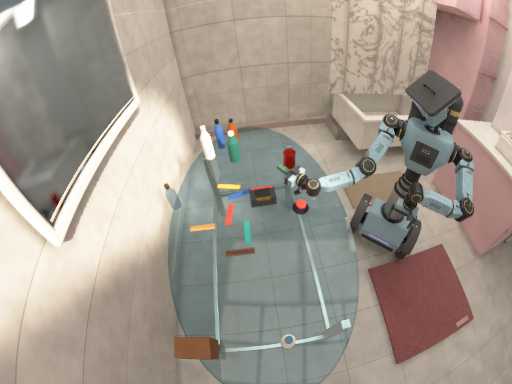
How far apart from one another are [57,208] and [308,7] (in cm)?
285.8

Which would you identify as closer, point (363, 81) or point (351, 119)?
point (363, 81)

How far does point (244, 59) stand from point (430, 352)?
11.149 ft

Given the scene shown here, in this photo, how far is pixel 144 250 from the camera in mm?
1192

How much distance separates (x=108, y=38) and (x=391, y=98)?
3.245 m

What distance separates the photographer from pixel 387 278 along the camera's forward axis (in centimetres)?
140.8

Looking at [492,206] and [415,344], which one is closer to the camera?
[415,344]

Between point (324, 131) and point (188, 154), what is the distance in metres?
1.808

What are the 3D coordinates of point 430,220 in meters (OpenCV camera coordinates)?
(1.743, 0.285, 1.715)

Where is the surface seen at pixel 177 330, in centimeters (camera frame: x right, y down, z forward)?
(-57.2, 101.0, 132.3)

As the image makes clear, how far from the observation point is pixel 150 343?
3.127ft

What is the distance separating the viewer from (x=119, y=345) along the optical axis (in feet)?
2.296

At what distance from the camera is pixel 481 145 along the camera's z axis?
122.1 cm

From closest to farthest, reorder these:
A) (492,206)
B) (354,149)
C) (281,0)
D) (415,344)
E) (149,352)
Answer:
(149,352), (415,344), (492,206), (281,0), (354,149)

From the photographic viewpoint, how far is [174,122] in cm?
208.2

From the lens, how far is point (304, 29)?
2081 mm

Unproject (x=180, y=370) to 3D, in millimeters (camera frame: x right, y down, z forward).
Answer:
(-521, 1231, 1111)

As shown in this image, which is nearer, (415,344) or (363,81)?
(415,344)

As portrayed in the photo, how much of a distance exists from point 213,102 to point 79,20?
2223 millimetres

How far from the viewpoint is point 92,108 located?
73.3 cm

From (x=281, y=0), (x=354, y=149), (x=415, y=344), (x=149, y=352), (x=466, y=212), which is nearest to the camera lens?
(x=466, y=212)

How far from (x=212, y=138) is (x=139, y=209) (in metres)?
1.930

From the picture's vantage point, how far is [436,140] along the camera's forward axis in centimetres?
83.3
